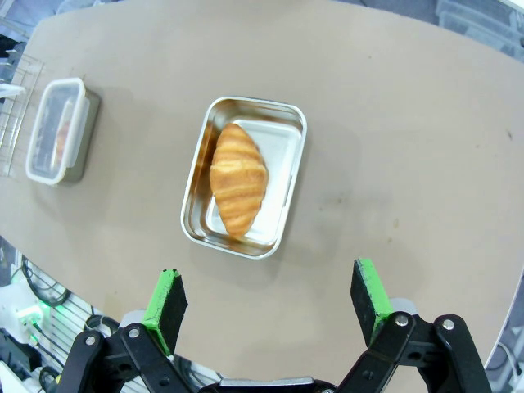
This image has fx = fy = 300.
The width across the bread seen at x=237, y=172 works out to 71 mm.
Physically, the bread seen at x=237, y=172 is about 125 mm in length.
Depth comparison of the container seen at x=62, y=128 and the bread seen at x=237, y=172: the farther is the container.
